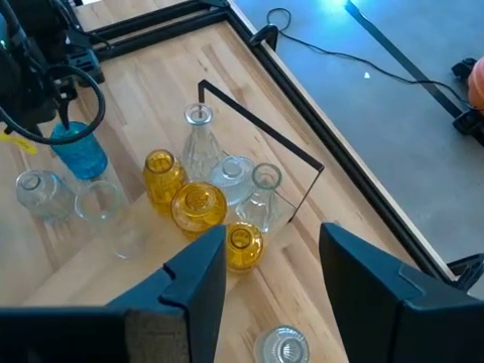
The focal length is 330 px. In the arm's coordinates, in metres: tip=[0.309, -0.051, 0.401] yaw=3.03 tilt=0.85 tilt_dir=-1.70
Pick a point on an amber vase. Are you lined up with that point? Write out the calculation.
Amber vase: at (163, 171)
Where the gripper would land if it went straight down: (242, 326)
Gap right in the picture ≈ -0.105 m
Gap up in the picture ≈ 0.167 m
Picture right, in the arm's axes = (cos(yaw), sin(yaw)) = (cos(3.03), sin(3.03)) = (-0.994, 0.111)
Picture up, in the arm's axes = (-sin(yaw), cos(yaw)) = (-0.111, -0.994)
Move = gap right * picture right + gap up * picture up = -0.105 * (-0.994, 0.111) + 0.167 * (-0.111, -0.994) = (0.086, -0.178) m
Target = tip + move = (0.309, -0.051) + (0.086, -0.178) = (0.395, -0.229) m
Length of the move = sqrt(0.086^2 + (-0.178)^2) = 0.198 m
Lined up (within 0.02 m)? 0.198 >= 0.02, so no
